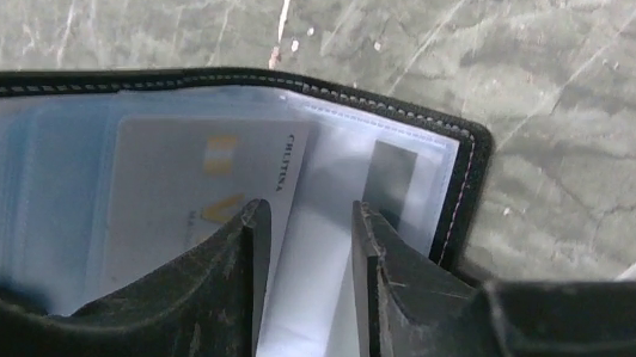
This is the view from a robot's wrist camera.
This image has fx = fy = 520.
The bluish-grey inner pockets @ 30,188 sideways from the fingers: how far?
Left by 2.3 inches
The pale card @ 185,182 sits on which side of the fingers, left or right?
Left
